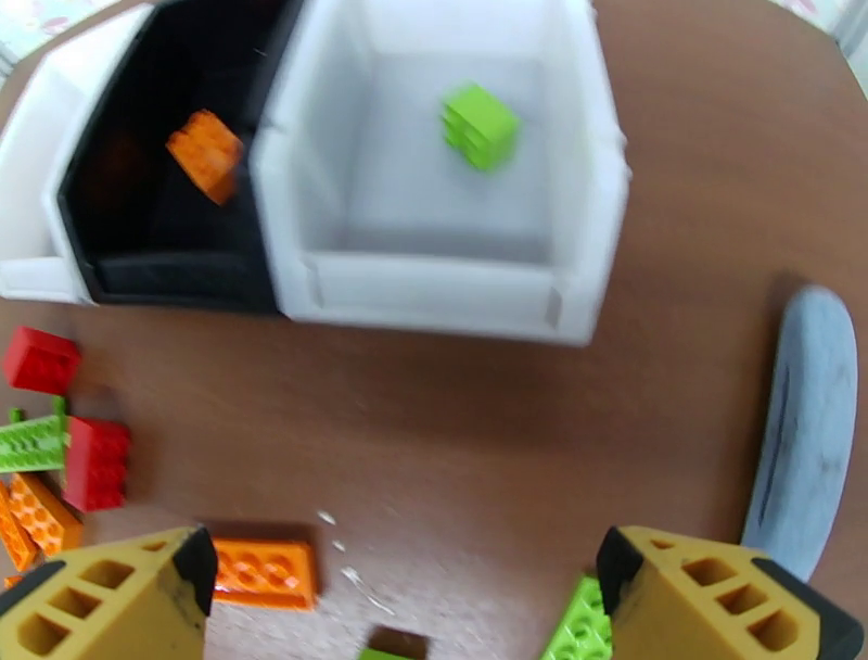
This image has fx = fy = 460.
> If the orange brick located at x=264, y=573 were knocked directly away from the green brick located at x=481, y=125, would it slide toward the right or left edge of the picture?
left
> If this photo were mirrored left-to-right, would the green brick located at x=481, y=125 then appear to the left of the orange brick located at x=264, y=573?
yes
